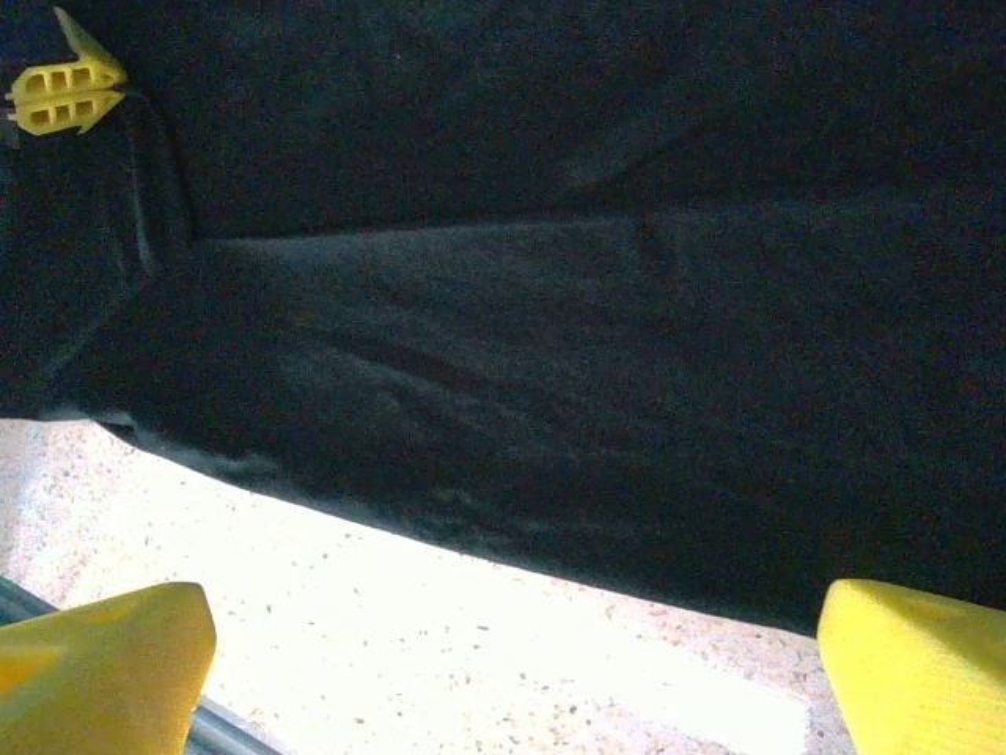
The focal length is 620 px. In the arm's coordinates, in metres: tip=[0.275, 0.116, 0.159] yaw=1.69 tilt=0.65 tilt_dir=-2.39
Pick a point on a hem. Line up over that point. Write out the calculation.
Hem: at (503, 545)
Spot straight below the gripper: (677, 496)
Error right in the picture ≈ -0.071 m
Error up in the picture ≈ -0.024 m
Picture right, in the arm's axes = (cos(yaw), sin(yaw)) = (cos(1.69), sin(1.69)) = (-0.119, 0.993)
Picture up, in the arm's axes = (-sin(yaw), cos(yaw)) = (-0.993, -0.119)
Move = error right × picture right + error up × picture up = -0.071 × (-0.119, 0.993) + (-0.024) × (-0.993, -0.119) = (0.032, -0.068) m
Goal = tip + move = (0.275, 0.116) + (0.032, -0.068) = (0.307, 0.048) m
Distance to move = √(0.032² + (-0.068)²) = 0.075 m
Lined up before moving (within 0.02 m)? 0.075 ≥ 0.02, so no
